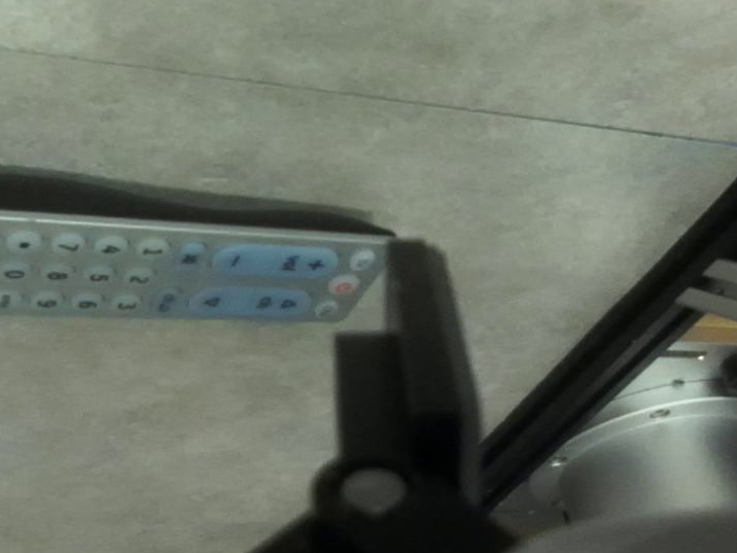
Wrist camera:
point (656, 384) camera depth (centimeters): 52
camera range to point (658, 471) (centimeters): 50
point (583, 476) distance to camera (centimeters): 53
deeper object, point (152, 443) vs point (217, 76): point (152, 443)
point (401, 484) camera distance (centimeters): 11
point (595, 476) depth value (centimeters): 52
